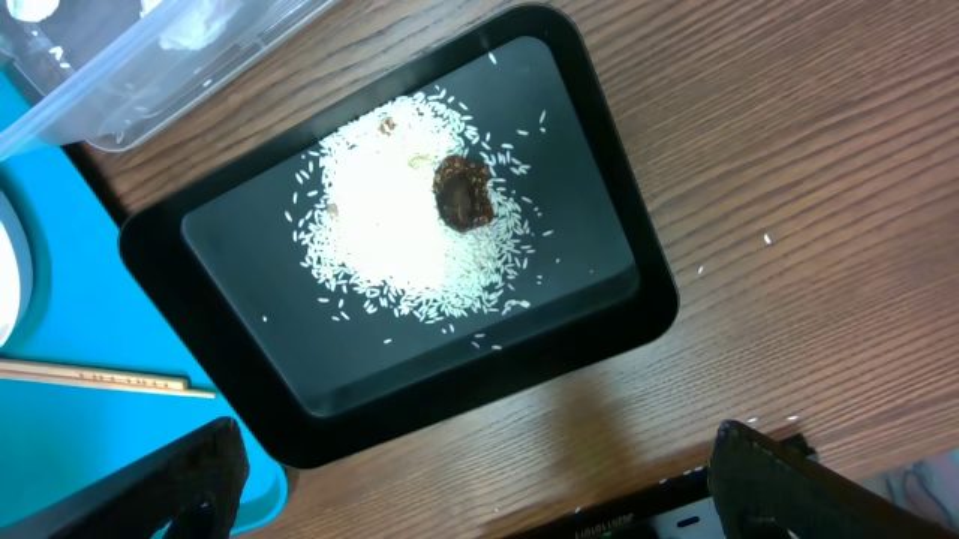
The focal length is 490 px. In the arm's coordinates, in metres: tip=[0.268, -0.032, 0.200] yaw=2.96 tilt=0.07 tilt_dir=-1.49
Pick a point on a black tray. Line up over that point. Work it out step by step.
Black tray: pixel (324, 406)
Going straight down, the gripper lands at: (483, 208)
Offset right in the image ≈ -0.112 m
Offset up in the image ≈ -0.150 m
Image right, in the arm's axes = (cos(yaw), sin(yaw)) = (cos(2.96), sin(2.96)) = (-0.984, 0.181)
Image up, in the arm's axes = (-sin(yaw), cos(yaw)) = (-0.181, -0.984)
Move = offset right × image right + offset up × image up = -0.112 × (-0.984, 0.181) + (-0.150) × (-0.181, -0.984) = (0.137, 0.127) m
New position = tip + move = (0.268, -0.032) + (0.137, 0.127) = (0.405, 0.095) m
Length of the move = √(0.137² + 0.127²) = 0.187 m
Lined up already (within 0.02 m)? 0.187 ≥ 0.02, so no
